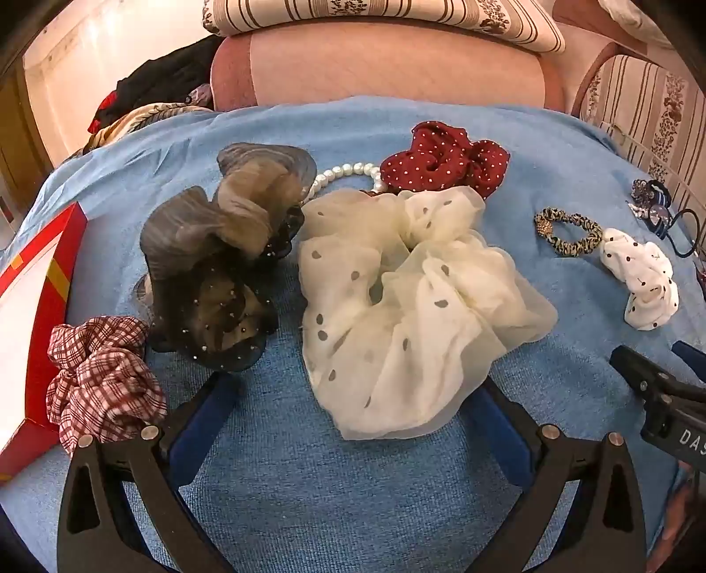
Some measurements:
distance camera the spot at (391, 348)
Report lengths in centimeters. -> approximately 7.8 cm
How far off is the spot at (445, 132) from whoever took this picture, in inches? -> approximately 5.7 in
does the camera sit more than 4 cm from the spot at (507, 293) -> yes
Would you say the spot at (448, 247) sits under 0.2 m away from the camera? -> yes
